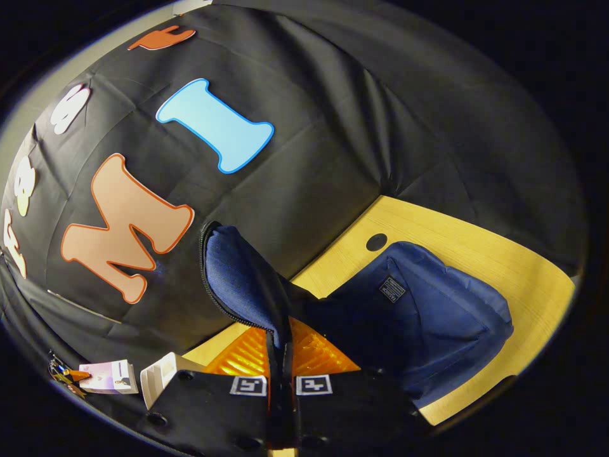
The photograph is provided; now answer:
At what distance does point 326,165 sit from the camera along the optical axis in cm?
51.1

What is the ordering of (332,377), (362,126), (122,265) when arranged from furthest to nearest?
(362,126), (122,265), (332,377)

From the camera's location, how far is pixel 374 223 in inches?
21.64

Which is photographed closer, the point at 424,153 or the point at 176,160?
the point at 176,160

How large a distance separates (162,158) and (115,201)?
0.569 ft

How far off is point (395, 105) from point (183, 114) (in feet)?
1.969

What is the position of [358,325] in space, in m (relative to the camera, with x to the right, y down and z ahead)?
(0.085, 0.165, 0.267)

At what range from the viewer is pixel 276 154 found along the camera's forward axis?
46.0 cm

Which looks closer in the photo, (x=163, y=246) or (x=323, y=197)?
(x=163, y=246)

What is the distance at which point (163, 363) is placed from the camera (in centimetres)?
31.0

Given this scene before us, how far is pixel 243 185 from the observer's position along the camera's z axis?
1.506 feet

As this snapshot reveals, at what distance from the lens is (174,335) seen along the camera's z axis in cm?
52.3

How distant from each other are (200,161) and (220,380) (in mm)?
478

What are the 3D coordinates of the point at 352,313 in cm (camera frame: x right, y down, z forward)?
(7.9, 15.0, 28.7)

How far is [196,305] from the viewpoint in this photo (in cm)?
51.9

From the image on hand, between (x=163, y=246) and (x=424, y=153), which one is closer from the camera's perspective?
(x=163, y=246)

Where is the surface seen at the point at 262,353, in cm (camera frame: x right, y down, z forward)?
(-2.0, 7.4, 8.5)

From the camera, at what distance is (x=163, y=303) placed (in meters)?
0.462

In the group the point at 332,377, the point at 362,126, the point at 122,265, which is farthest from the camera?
the point at 362,126

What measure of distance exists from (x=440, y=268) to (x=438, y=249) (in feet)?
0.315

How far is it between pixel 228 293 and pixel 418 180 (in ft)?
2.254

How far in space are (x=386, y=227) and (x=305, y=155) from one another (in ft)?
0.961

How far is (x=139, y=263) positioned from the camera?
1.278ft
